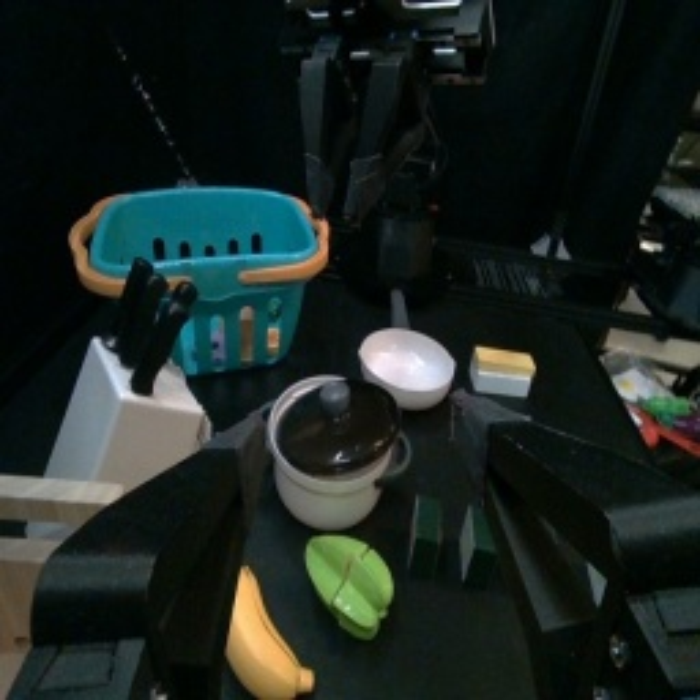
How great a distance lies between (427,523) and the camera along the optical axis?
1.140 feet

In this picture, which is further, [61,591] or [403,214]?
[403,214]

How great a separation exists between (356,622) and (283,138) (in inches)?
26.41

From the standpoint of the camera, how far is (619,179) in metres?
0.77

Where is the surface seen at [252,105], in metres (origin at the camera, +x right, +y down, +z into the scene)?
(-0.178, -0.336, 0.769)

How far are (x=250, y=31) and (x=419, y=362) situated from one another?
0.52 metres

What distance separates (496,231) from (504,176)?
7.9 centimetres

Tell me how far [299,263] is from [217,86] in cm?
46.4

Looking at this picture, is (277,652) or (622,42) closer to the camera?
(277,652)

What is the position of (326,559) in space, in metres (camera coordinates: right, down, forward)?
(-0.019, 0.118, 0.327)

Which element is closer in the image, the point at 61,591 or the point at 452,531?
the point at 61,591

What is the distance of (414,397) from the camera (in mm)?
484

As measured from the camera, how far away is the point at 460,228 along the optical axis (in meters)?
0.83

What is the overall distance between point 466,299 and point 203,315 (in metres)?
0.45

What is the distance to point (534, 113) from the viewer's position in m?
0.75

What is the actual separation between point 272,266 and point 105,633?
388mm

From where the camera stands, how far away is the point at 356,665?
0.982 feet

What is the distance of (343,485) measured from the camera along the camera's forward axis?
340 mm

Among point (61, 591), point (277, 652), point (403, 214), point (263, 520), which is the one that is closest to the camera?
point (61, 591)

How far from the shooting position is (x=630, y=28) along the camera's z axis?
69.1cm

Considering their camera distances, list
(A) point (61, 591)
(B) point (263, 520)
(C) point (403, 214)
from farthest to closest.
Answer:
(C) point (403, 214), (B) point (263, 520), (A) point (61, 591)

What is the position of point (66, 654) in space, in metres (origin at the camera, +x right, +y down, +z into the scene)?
(-0.046, 0.037, 0.069)

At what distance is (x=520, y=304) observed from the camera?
2.374 ft
